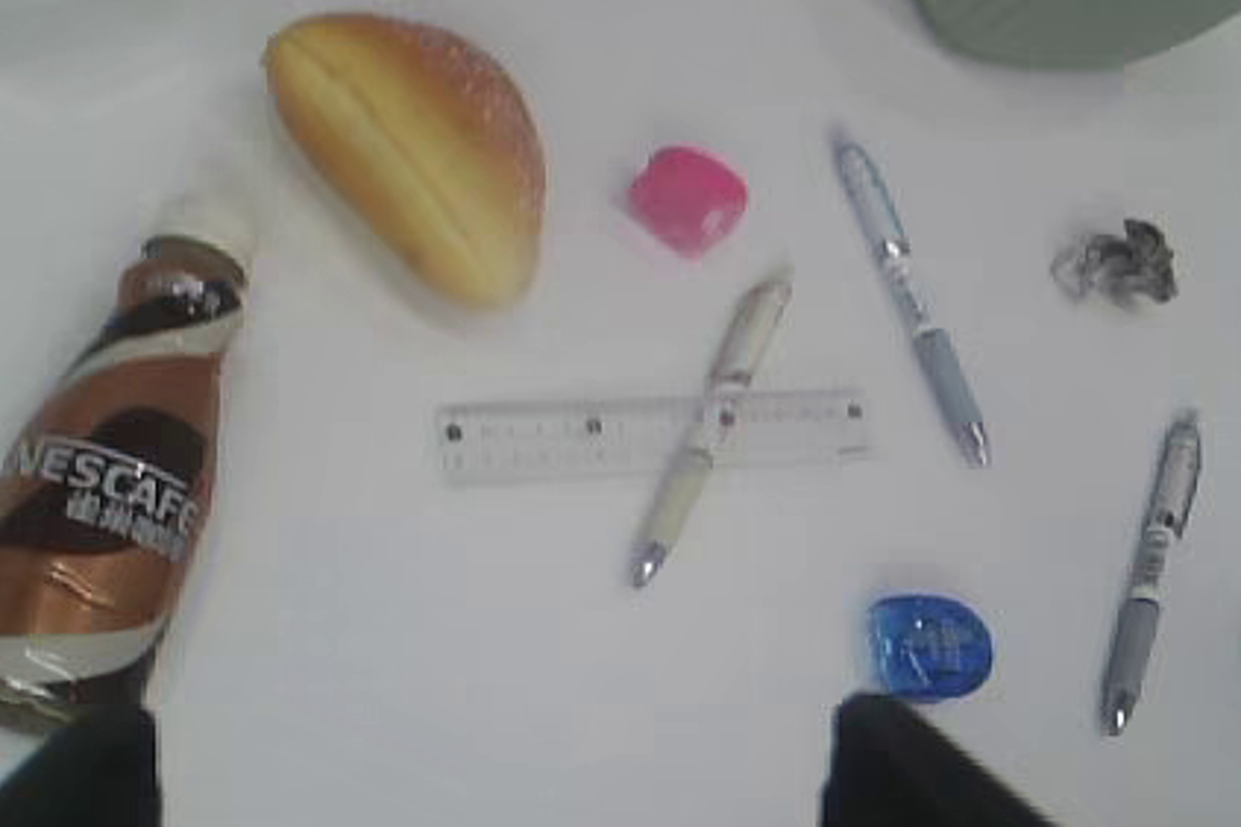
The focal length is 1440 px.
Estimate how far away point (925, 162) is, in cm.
59.7
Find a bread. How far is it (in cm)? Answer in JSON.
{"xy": [397, 109], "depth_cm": 45.3}
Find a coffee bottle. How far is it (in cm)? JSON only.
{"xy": [60, 608], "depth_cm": 36.7}
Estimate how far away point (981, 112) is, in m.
0.62
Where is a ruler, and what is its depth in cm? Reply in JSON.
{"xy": [503, 441], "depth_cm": 48.8}
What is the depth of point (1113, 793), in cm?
52.3
